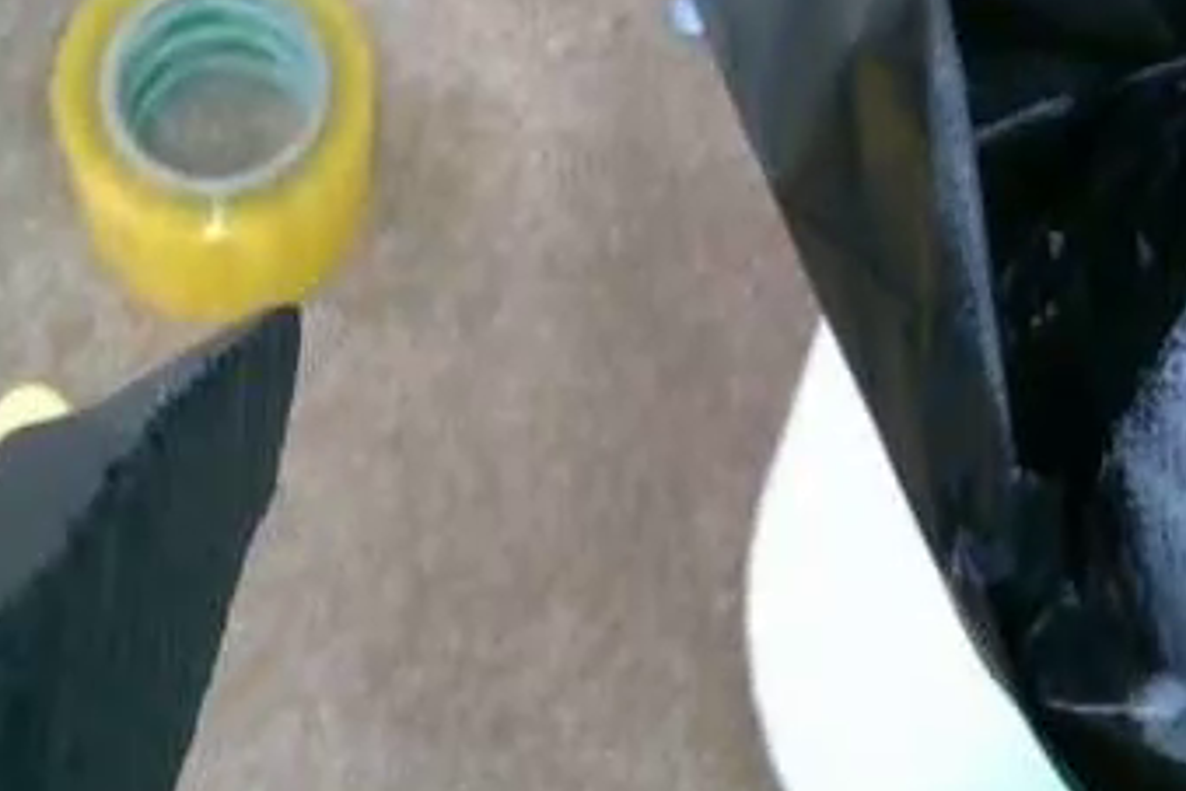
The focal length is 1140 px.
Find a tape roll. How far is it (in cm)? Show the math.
Pixel: (239, 236)
Edges: (72, 167), (375, 80)
Size in pixels = √((375 − 72)² + (167 − 80)²) = 315 px
True size ≈ 11.7 cm
Distance from the camera = focal length × true size ÷ size in pixels = 1140 × 11.7 ÷ 315 = 42.3 cm
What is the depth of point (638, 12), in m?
0.558
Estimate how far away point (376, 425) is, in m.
0.452
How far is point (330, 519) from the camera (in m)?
0.434
